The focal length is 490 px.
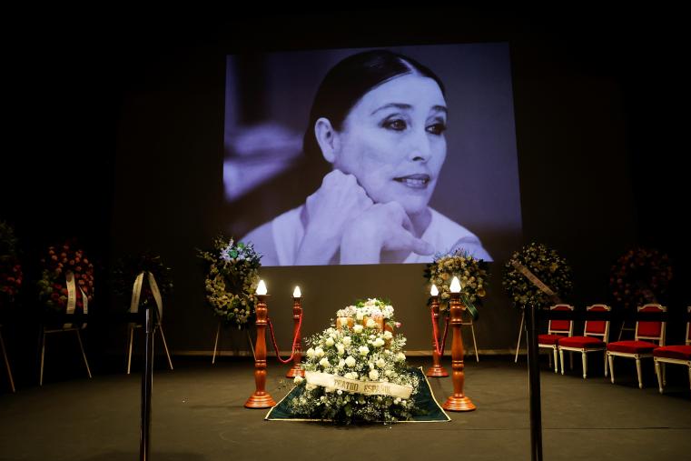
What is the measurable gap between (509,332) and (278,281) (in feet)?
13.4

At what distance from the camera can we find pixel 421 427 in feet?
12.2

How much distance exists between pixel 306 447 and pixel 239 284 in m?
5.12

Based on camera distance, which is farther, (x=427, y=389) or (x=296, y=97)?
(x=296, y=97)

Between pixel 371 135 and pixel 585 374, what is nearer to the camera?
pixel 585 374

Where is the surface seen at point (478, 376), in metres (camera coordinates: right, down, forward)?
(1.71, 1.87, 6.29)

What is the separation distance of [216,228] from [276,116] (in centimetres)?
232

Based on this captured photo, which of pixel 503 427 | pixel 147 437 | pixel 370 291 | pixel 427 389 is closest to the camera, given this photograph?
pixel 147 437

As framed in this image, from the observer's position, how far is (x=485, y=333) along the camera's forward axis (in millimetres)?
8419

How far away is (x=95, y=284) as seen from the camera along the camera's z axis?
8731 millimetres

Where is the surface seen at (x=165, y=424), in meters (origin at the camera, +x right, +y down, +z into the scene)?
(-1.46, 1.57, 4.01)

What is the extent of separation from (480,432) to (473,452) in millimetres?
497

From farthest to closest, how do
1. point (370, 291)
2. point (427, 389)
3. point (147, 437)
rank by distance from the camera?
point (370, 291)
point (427, 389)
point (147, 437)

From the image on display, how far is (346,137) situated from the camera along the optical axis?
28.8 ft

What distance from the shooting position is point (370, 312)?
5661 mm

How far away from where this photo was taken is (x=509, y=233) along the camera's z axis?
27.8ft

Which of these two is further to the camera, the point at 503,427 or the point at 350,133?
the point at 350,133

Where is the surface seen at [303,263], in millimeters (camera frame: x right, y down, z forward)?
(-728, 569, 8598)

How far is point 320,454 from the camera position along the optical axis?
3.13 m

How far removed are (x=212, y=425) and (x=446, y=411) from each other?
6.37ft

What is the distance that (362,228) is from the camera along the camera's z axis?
334 inches

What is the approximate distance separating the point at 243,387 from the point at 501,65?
7.04 m

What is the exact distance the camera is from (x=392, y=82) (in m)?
8.84
